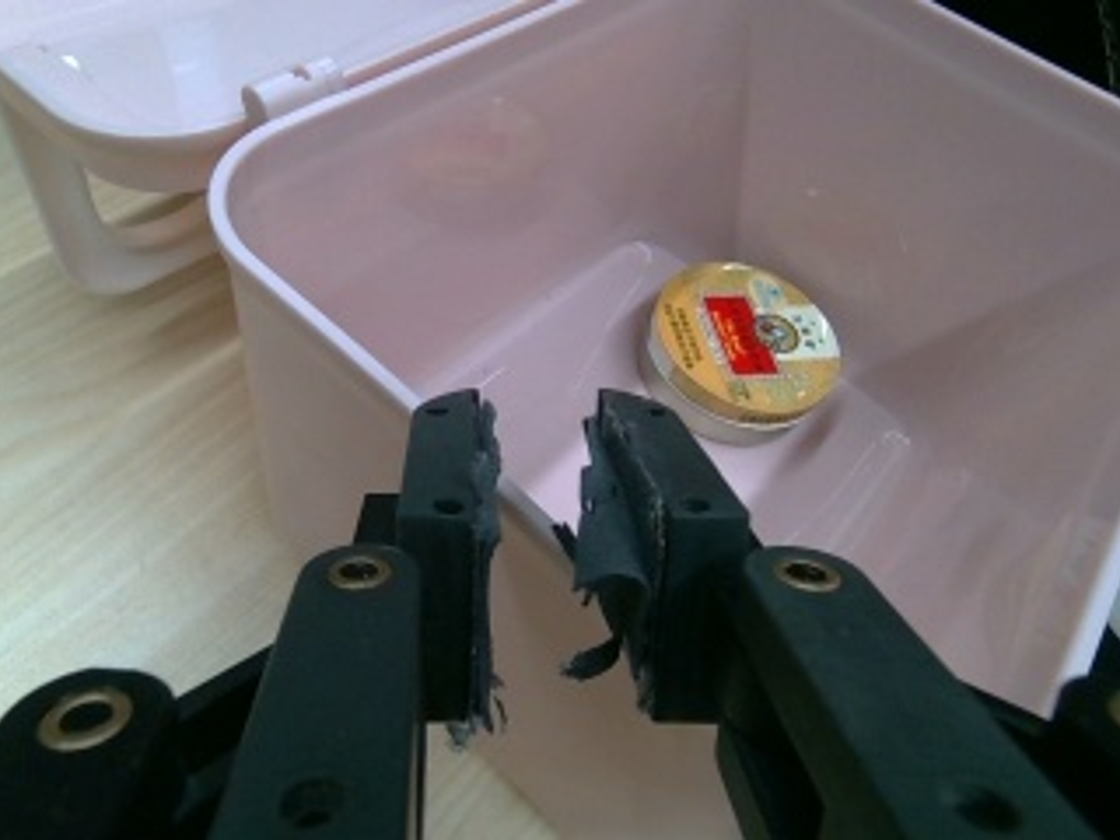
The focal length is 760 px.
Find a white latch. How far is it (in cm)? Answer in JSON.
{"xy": [313, 78], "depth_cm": 14.9}
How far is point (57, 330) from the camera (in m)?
0.261
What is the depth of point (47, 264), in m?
0.277
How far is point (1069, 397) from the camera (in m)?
0.235
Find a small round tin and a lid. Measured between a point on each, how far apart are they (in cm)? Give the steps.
Small round tin: at (740, 355), depth ≈ 26.7 cm
Lid: at (138, 68), depth ≈ 20.9 cm
Difference in the image plane ≈ 20.1 cm
Depth difference = 26.7 - 20.9 = 5.8 cm
Distance = sqrt(difference in the image plane^2 + depth difference^2) = sqrt(20.1^2 + 5.8^2) = 20.9 cm
